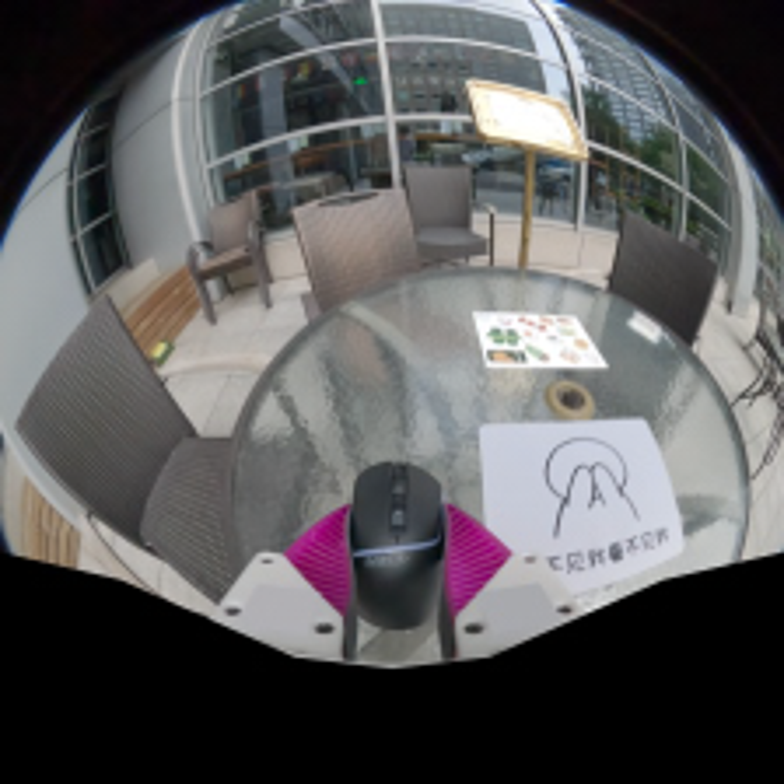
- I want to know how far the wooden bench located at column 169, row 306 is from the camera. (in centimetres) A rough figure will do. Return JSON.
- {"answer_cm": 215}
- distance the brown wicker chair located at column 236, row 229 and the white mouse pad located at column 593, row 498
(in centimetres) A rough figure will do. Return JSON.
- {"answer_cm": 300}
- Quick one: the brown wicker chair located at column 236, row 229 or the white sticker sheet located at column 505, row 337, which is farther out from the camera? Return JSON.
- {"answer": "brown wicker chair"}
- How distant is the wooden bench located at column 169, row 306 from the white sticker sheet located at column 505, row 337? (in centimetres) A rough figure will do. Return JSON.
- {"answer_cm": 286}
